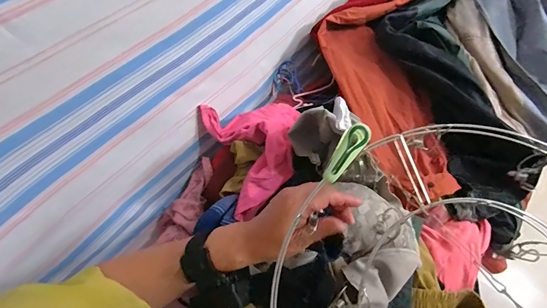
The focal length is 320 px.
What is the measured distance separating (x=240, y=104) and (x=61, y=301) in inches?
19.21

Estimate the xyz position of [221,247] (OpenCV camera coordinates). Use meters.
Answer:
(-0.058, 0.107, 0.381)

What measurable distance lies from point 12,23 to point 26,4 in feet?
0.086

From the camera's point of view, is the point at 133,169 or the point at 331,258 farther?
the point at 133,169

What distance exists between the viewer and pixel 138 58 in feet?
1.608

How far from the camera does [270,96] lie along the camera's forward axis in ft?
2.549

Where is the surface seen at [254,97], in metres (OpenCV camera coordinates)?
(-0.042, -0.131, 0.738)

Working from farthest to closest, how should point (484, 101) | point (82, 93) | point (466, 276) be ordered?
point (484, 101) > point (466, 276) > point (82, 93)

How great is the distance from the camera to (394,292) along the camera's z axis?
0.413 metres

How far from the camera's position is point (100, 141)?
516 mm

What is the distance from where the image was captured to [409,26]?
0.699m

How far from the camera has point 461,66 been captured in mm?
612

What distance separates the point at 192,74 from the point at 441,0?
603 millimetres

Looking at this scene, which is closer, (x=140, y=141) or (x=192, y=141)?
(x=140, y=141)

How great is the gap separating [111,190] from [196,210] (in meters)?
0.154

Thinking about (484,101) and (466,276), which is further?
(484,101)

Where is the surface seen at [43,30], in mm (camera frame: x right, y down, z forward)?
(-267, -145, 390)

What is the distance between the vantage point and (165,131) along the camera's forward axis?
1.963 ft

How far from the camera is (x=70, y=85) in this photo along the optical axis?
444mm

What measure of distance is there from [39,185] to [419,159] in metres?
0.604

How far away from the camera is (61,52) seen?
41.5 centimetres

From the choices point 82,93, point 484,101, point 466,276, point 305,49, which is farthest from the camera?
point 305,49

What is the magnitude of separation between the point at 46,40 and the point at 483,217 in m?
0.726
